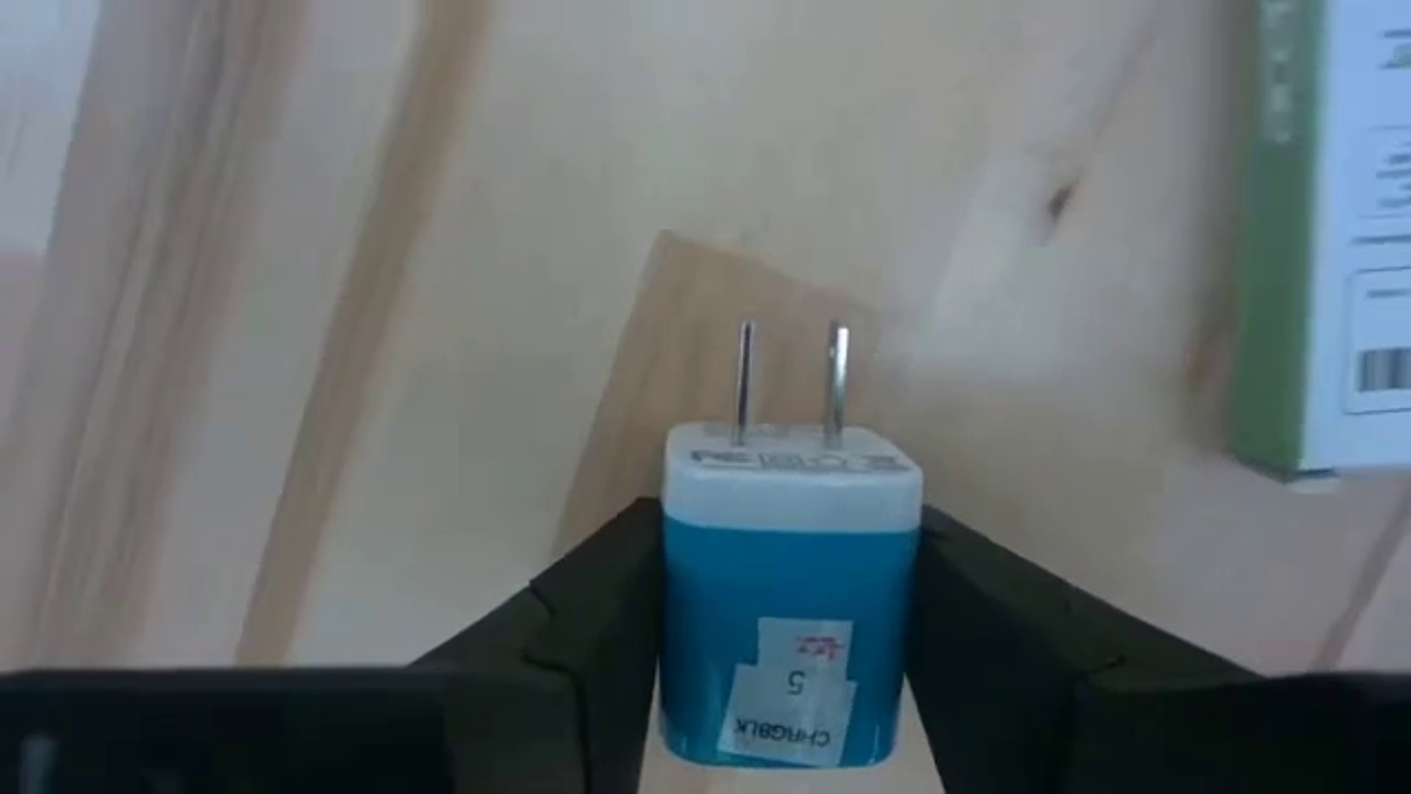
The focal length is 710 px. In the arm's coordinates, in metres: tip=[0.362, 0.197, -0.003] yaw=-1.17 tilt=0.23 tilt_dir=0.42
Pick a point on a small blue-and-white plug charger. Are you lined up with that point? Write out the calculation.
Small blue-and-white plug charger: at (788, 594)
Spot straight below the gripper: (776, 522)
Gap right in the image ≈ -0.001 m
Gap up in the image ≈ -0.001 m
Image right, in the arm's axes = (cos(yaw), sin(yaw)) = (cos(-1.17), sin(-1.17)) = (0.390, -0.921)
Image up, in the arm's axes = (-sin(yaw), cos(yaw)) = (0.921, 0.390)
Move = gap right × image right + gap up × image up = -0.001 × (0.390, -0.921) + (-0.001) × (0.921, 0.390) = (-0.001, 0.001) m
Target = tip + move = (0.362, 0.197) + (-0.001, 0.001) = (0.361, 0.198) m
Distance to move = √((-0.001)² + 0.001²) = 0.001 m
Lined up (within 0.02 m)? 0.001 < 0.02, so yes
